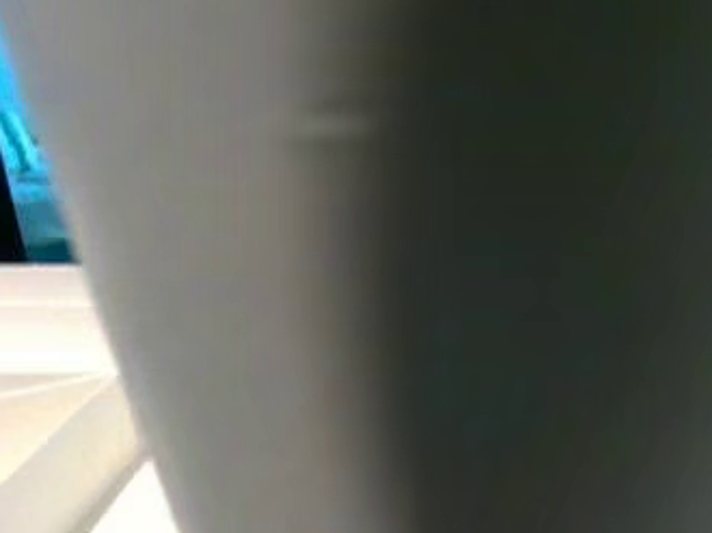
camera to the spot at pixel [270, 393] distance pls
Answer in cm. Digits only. 4.3
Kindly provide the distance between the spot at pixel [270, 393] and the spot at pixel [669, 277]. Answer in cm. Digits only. 2.0
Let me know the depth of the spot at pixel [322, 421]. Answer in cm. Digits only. 4.2
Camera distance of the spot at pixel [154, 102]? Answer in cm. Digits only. 4.4
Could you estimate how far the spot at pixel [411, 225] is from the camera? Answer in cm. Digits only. 3.8
